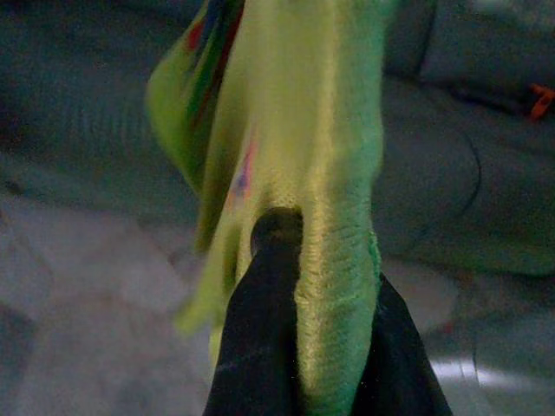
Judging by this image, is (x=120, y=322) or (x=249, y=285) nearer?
(x=249, y=285)

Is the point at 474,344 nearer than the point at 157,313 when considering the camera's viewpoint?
Yes

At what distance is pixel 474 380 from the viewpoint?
0.32 metres

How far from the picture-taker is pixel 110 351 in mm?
717

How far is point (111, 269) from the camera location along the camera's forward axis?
2.743 ft

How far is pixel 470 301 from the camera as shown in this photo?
3.280 ft

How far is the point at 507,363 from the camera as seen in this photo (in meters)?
0.30

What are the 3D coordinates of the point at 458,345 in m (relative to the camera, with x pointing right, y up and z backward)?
(0.171, -0.132, -0.333)

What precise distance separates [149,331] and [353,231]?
80.9 cm

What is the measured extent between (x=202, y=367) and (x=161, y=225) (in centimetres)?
38.1

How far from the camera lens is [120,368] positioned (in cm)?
69.8

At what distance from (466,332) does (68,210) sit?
926 mm

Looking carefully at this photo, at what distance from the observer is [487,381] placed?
0.31 m

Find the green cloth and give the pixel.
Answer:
(333, 285)

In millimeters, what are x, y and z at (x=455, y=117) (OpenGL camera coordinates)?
(482, 245, -950)

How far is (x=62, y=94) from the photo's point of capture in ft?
2.02

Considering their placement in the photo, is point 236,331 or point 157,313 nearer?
point 236,331

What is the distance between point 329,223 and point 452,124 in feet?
3.17
